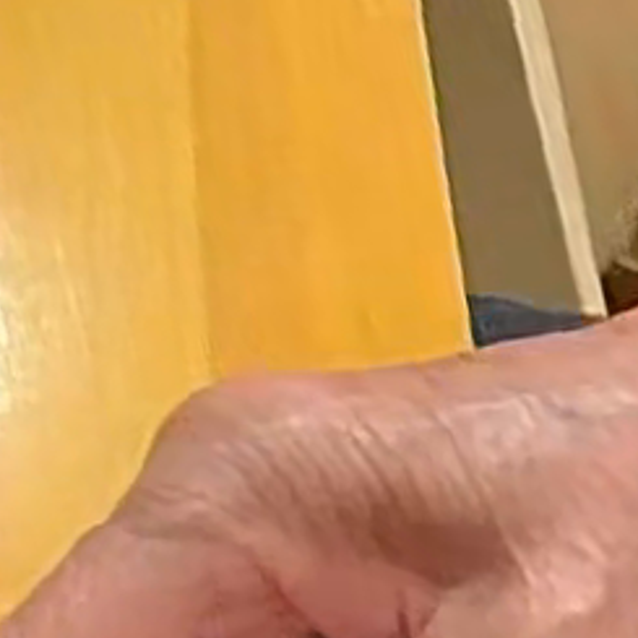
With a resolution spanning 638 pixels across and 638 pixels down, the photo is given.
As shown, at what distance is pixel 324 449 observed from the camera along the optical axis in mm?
192

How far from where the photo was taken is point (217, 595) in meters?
0.188

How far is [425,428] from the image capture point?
7.76 inches

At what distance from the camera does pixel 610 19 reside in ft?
4.158

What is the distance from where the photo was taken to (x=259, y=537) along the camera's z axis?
0.620 ft

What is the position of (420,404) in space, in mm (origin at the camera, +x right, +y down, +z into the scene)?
(12, 10, 201)

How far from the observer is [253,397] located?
0.648ft

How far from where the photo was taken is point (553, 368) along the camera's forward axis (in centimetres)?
21.0

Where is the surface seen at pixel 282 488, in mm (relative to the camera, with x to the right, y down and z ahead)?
(-4, 19, 189)

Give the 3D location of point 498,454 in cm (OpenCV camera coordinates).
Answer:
(2.1, 1.6, 19.6)

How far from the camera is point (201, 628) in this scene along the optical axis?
18.8 centimetres

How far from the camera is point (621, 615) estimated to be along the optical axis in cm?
18.7
